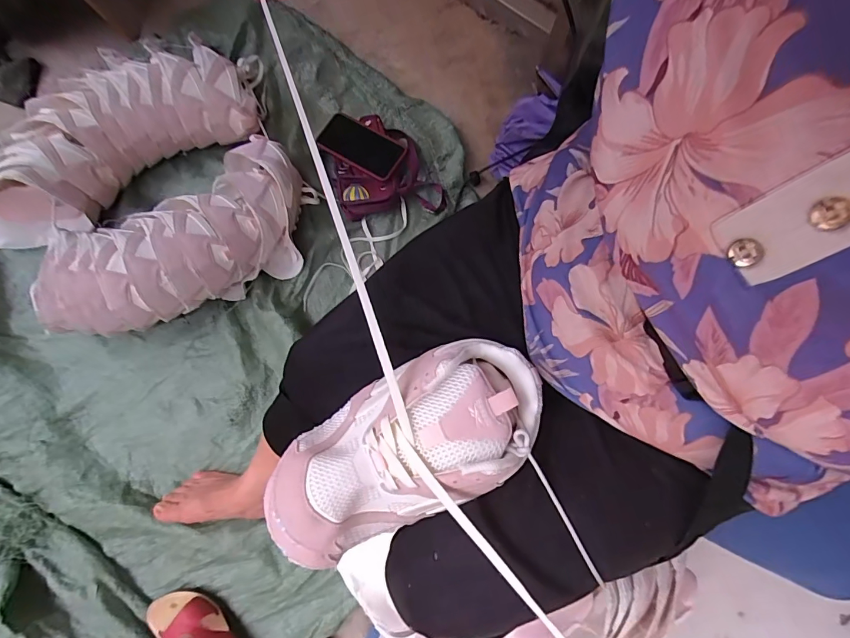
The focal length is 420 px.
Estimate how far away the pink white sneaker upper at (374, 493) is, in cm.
35.7
